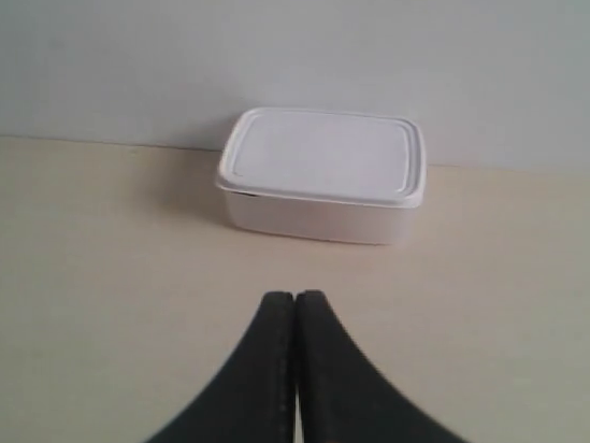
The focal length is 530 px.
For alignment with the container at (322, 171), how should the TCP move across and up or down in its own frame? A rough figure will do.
Right 3 cm; down 9 cm

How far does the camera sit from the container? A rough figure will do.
49 cm

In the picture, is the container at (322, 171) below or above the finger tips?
Above

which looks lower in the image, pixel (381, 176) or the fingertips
The fingertips

